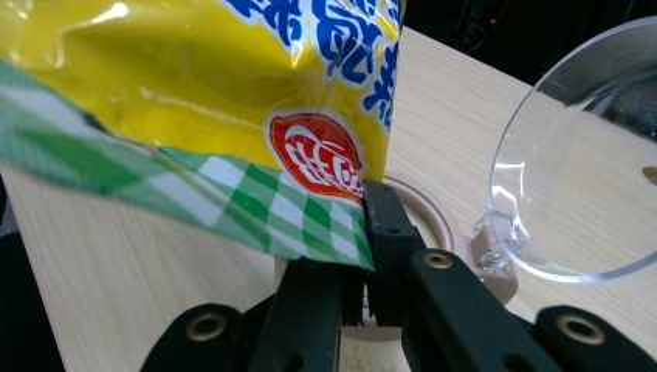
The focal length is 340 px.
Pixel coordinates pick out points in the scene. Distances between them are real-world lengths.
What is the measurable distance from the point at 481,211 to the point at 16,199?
0.360 meters

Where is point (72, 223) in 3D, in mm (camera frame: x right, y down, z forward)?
(-177, 26, 231)

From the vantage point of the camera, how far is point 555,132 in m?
0.133

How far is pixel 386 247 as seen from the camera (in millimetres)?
75

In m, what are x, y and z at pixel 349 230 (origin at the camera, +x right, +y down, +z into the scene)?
(0.005, 0.011, 0.080)

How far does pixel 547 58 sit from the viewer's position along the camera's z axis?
1.566 meters

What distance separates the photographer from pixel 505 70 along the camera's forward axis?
5.793 feet

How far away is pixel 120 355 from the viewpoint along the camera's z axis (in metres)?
0.178

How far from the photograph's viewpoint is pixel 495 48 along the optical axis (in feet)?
5.974

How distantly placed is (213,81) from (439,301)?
0.062 m

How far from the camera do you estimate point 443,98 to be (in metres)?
0.433

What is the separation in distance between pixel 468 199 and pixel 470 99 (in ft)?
0.636

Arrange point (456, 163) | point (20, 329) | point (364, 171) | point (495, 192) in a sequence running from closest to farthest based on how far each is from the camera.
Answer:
point (364, 171), point (495, 192), point (20, 329), point (456, 163)

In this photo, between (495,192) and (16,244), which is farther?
(16,244)

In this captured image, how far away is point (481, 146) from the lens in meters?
0.365

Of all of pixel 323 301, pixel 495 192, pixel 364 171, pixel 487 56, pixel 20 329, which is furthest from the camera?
pixel 487 56

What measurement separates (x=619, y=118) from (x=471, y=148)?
24.3cm

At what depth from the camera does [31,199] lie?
0.789ft

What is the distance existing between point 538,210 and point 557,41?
1828 millimetres

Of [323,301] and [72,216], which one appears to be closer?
[323,301]

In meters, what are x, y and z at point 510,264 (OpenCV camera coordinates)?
(0.075, 0.032, 0.138)

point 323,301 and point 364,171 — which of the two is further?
point 364,171
